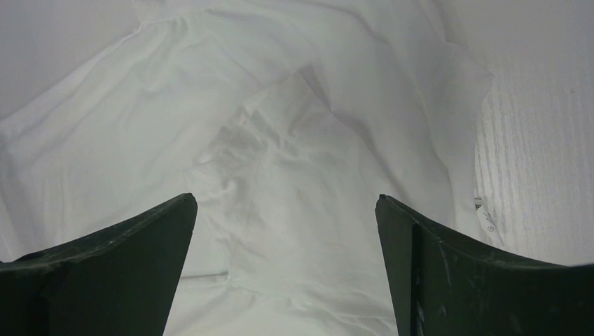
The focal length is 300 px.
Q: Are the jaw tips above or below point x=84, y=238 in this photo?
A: In the photo, the jaw tips are above point x=84, y=238.
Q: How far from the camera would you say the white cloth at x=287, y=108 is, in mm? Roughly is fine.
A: The camera sees the white cloth at x=287, y=108 at a depth of 225 millimetres.
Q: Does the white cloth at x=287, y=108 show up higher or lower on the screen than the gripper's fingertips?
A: In the picture, the white cloth at x=287, y=108 appears higher than the gripper's fingertips.
